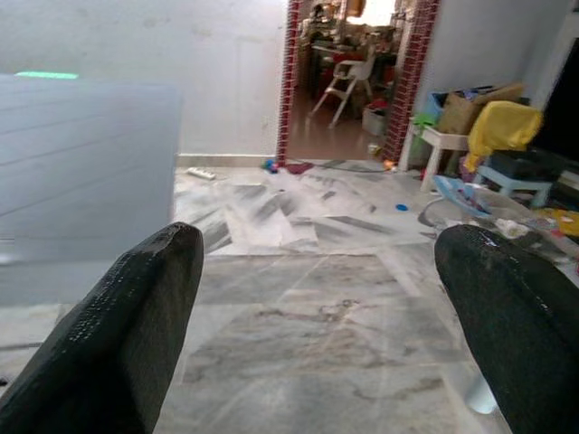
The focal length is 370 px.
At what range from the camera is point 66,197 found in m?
0.38

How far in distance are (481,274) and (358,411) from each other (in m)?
1.03

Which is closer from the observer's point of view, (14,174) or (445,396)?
(14,174)

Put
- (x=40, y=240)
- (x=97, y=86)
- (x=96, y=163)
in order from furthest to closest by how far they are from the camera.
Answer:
(x=97, y=86), (x=96, y=163), (x=40, y=240)

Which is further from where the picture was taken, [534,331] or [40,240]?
[40,240]

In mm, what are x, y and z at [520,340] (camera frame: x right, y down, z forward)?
(44, 23, 69)

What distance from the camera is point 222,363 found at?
1068 mm

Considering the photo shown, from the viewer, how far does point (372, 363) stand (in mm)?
1115

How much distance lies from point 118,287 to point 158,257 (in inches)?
0.45

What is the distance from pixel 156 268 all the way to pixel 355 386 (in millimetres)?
1095

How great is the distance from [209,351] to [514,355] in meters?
1.13

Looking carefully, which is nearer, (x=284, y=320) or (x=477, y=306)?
(x=477, y=306)

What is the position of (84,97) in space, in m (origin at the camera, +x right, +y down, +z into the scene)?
(-0.487, -0.284, 0.872)

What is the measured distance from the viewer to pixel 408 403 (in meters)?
1.00

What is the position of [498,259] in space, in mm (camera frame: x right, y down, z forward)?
(44, 9, 77)

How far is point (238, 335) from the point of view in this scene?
1.16 meters

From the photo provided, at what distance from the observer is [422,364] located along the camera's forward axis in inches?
44.19

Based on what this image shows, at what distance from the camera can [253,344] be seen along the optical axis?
1.14 m

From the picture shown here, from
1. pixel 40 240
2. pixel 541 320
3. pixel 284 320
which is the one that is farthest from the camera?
pixel 284 320

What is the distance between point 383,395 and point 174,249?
109.7 cm

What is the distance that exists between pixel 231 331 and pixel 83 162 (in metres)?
0.83

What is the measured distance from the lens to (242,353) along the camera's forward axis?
1.10 m

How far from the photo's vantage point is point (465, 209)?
1447 millimetres
